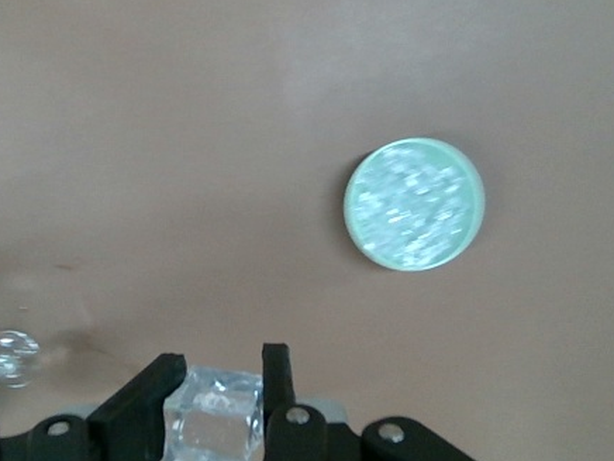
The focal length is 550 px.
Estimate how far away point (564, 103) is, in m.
0.581
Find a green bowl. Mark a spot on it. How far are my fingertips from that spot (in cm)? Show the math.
Where the fingertips would meet: at (217, 374), depth ≈ 16.4 cm
Green bowl: at (414, 198), depth ≈ 56.7 cm
Forward = object depth − fingertip depth = 56.7 − 16.4 = 40.3 cm
Right of the fingertips ≈ 17.8 cm
Down from the fingertips ≈ -3.6 cm
Total distance = √(forward² + right² + down²) = √(40.3² + 17.8² + (-3.6)²) = 44.2 cm
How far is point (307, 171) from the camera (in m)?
0.603
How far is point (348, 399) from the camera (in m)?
0.626
